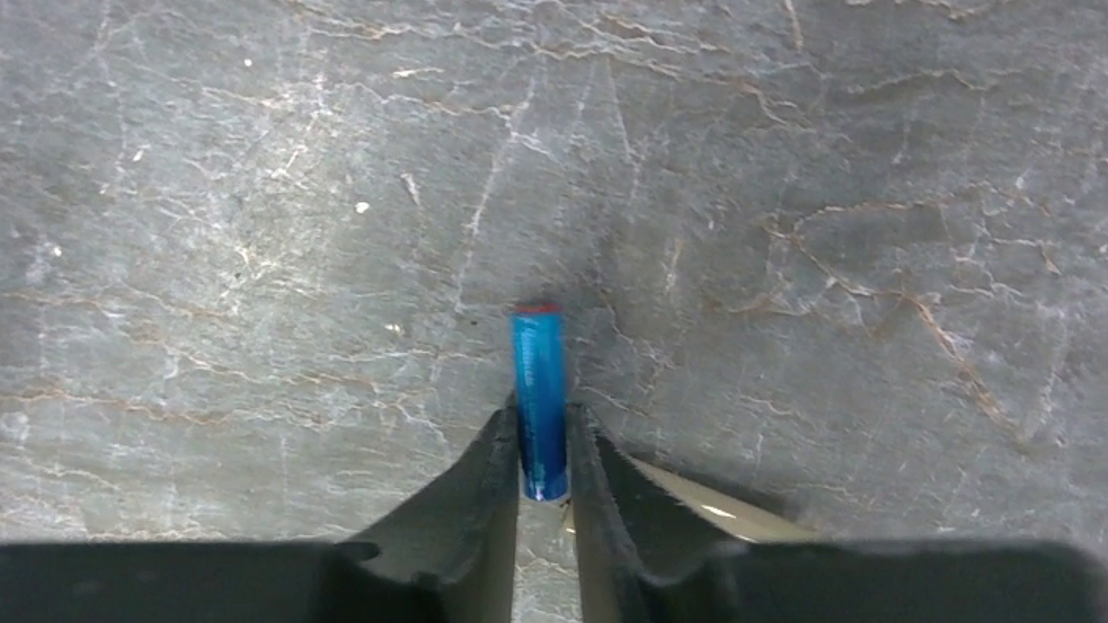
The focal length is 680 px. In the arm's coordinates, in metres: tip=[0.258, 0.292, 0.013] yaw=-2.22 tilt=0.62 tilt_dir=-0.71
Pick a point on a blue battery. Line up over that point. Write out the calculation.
Blue battery: at (537, 320)
Spot straight below the gripper: (544, 420)
Offset right in the image ≈ -0.001 m
Offset up in the image ≈ 0.024 m
Image right, in the arm's axes = (cos(yaw), sin(yaw)) = (cos(-2.22), sin(-2.22)) = (-0.605, -0.797)
Image up, in the arm's axes = (-sin(yaw), cos(yaw)) = (0.797, -0.605)
Move = offset right × image right + offset up × image up = -0.001 × (-0.605, -0.797) + 0.024 × (0.797, -0.605) = (0.020, -0.014) m
Target = tip + move = (0.258, 0.292) + (0.020, -0.014) = (0.278, 0.278) m
Length of the move = √(0.020² + (-0.014)²) = 0.024 m
Already lined up (within 0.02 m)? 0.024 ≥ 0.02, so no
